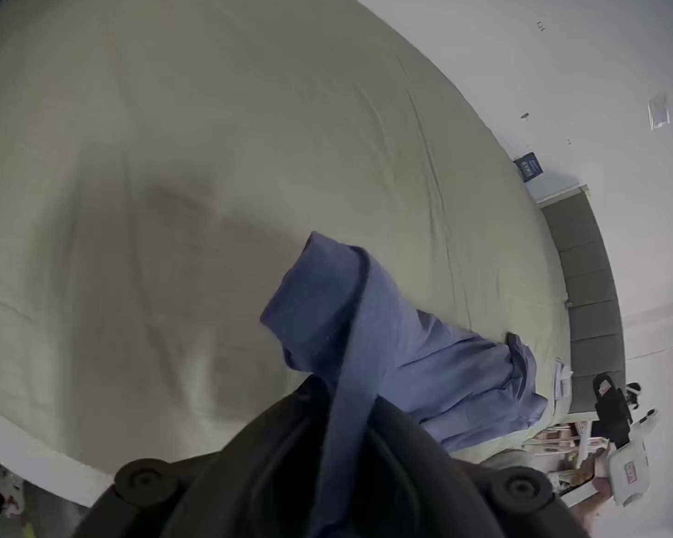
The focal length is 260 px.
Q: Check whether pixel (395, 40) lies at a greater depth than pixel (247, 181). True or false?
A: True
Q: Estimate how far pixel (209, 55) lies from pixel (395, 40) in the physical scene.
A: 639 millimetres
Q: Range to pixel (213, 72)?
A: 181 millimetres
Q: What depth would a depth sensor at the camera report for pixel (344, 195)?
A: 239 millimetres
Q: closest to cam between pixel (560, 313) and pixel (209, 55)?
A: Pixel (209, 55)
